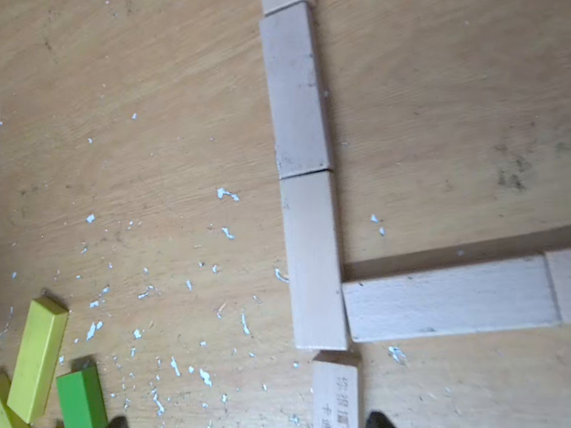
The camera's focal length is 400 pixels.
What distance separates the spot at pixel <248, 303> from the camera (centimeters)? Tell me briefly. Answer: The range from the camera to the spot at pixel <248, 303> is 24.7 centimeters.
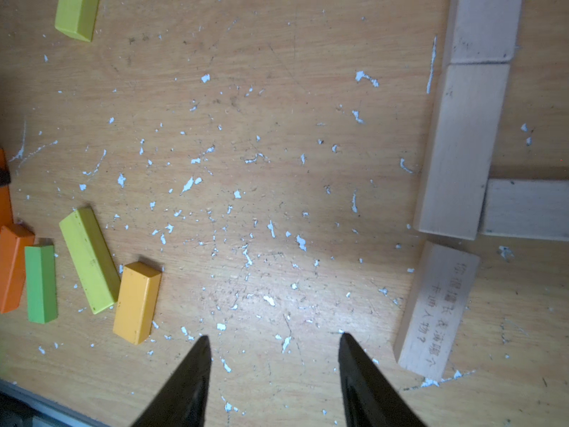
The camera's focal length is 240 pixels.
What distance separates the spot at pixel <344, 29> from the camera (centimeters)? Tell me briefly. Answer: The range from the camera to the spot at pixel <344, 29> is 16.3 centimeters.
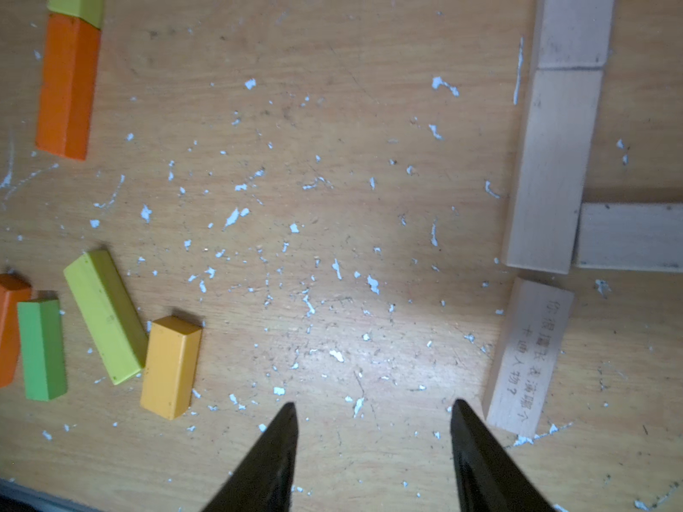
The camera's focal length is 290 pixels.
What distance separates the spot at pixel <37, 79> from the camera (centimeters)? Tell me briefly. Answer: The range from the camera to the spot at pixel <37, 79> is 24.7 centimeters.
